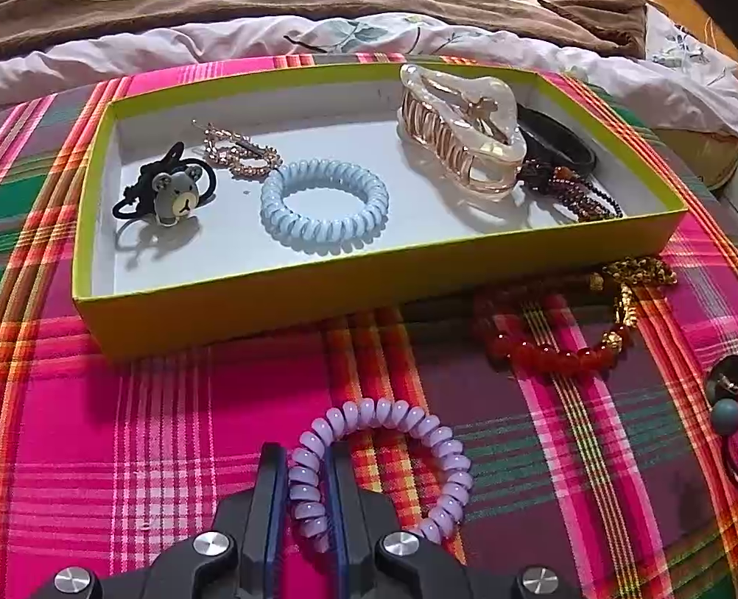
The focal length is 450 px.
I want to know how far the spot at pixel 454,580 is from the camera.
7 centimeters

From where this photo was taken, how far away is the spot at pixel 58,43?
46 centimeters

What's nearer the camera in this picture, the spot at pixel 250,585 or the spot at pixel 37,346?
the spot at pixel 250,585

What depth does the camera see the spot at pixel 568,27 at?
82 centimeters

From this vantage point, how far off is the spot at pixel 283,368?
15 centimeters

